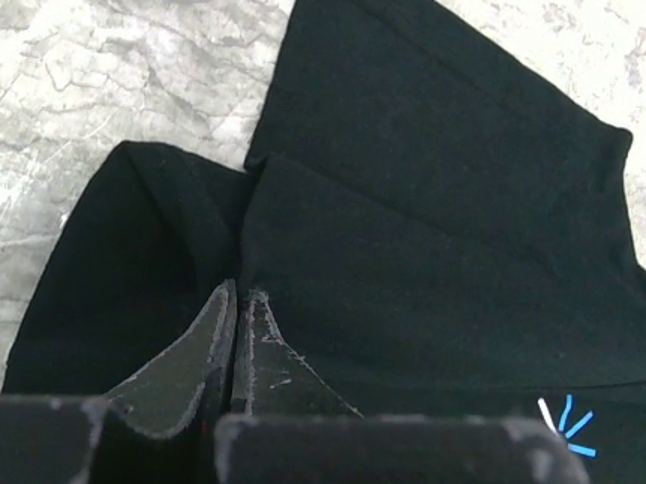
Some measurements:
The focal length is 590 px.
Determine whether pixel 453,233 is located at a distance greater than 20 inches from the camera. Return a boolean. False
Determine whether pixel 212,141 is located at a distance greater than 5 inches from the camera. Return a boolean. True
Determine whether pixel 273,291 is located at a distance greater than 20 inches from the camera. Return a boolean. False
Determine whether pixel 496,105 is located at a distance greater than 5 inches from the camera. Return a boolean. True
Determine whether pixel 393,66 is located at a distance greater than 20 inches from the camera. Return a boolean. False
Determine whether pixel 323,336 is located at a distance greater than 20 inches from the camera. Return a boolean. False
